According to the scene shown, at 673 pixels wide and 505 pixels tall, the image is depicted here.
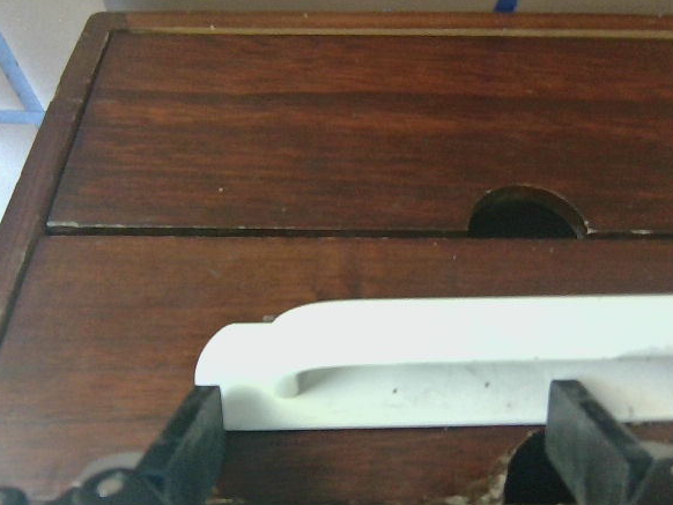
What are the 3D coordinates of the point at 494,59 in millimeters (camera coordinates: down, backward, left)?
(-79, -221, -65)

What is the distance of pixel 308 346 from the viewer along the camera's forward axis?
13.0 cm

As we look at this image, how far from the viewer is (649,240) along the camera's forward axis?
17.4 centimetres

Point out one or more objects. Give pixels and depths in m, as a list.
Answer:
- handle [452, 362]: 0.129 m

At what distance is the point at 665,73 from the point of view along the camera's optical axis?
0.217 meters

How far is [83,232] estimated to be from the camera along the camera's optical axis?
0.586 feet

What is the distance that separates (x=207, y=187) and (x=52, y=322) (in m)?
0.064

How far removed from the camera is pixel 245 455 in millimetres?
139

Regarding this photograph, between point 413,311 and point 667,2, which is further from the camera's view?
point 667,2

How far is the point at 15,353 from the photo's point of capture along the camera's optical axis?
0.510 feet

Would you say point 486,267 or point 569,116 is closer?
point 486,267

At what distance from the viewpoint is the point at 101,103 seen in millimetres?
209

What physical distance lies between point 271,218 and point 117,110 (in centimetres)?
8.0

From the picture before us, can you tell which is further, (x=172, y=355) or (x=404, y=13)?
(x=404, y=13)

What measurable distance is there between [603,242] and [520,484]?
8.2 cm

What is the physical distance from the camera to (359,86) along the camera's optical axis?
213 millimetres

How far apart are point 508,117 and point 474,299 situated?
0.325 ft

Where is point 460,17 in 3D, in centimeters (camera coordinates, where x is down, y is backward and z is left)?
(-10.2, -23.2, -5.4)
